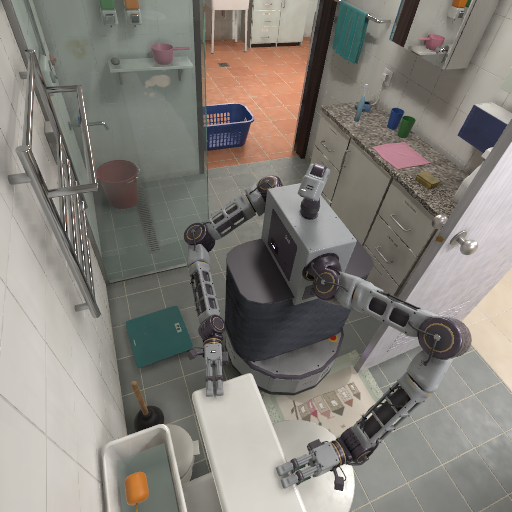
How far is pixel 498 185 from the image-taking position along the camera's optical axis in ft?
3.38

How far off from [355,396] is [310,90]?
7.688 ft

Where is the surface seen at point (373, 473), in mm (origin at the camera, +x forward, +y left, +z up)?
(1575, -523, -967)

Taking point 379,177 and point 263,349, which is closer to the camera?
point 263,349

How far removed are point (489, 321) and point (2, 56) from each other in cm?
264.6

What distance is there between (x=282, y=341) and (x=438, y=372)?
0.77m

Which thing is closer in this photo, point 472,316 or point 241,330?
point 241,330

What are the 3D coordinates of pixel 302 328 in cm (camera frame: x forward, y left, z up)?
(153.5, -20.2, -31.4)

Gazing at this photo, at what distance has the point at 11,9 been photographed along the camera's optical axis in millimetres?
1123

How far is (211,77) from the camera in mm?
4420

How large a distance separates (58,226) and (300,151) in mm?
2714

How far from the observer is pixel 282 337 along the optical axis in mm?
1525

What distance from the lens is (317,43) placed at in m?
2.67

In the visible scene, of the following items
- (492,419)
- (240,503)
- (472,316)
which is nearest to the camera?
(240,503)

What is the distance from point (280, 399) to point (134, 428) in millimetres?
696

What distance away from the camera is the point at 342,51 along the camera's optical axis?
2338 millimetres

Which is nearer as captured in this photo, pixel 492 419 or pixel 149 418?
pixel 149 418

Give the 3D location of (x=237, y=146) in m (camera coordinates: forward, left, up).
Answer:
(3.343, 0.175, 1.034)

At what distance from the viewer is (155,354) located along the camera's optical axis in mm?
1846

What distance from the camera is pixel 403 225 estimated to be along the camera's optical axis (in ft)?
5.84

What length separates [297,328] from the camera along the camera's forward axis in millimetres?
1527

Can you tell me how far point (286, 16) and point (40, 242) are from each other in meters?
5.52

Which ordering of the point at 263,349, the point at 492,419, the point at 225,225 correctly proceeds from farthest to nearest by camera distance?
the point at 492,419 > the point at 263,349 > the point at 225,225
